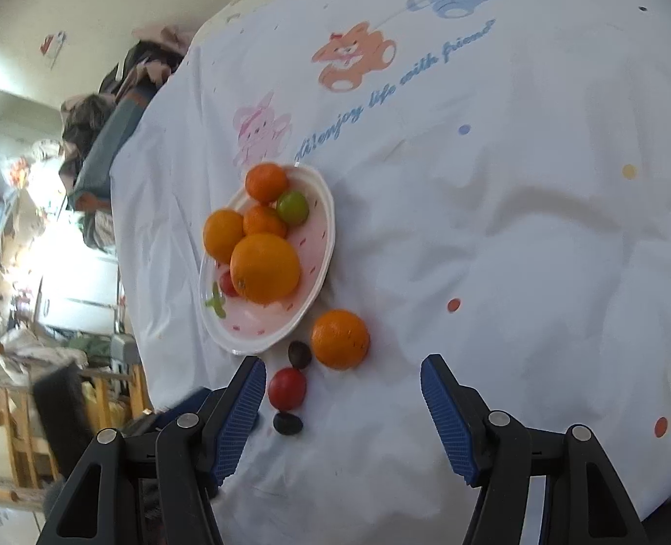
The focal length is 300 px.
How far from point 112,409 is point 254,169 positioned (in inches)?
74.02

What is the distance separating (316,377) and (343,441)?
5.8 cm

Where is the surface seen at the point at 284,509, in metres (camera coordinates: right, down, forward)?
(-0.045, 0.200, 0.194)

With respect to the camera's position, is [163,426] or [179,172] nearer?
[163,426]

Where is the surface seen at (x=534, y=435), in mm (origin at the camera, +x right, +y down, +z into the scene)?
(59, 48, 65)

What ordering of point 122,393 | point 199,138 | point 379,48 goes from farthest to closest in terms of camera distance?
point 122,393
point 199,138
point 379,48

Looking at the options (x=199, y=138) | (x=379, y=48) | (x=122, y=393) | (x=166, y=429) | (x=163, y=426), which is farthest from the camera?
(x=122, y=393)

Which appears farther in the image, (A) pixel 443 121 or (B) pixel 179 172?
(B) pixel 179 172

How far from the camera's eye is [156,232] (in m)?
0.470

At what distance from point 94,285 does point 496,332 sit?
112.75 inches

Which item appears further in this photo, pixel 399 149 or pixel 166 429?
pixel 399 149

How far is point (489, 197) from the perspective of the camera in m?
0.179

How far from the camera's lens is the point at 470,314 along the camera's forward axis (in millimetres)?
171

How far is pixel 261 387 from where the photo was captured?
11.0 centimetres

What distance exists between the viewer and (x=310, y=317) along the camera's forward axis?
0.253m

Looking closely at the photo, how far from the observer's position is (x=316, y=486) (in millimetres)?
188

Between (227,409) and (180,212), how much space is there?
0.438 metres

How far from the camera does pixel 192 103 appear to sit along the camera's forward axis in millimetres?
516

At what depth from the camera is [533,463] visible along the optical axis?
0.057 meters

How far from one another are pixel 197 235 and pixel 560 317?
0.421 m

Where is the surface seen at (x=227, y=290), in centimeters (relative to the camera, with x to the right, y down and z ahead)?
(-11.5, 1.8, 30.5)

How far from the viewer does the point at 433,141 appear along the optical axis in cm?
21.4

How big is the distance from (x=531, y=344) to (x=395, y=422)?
0.099 metres
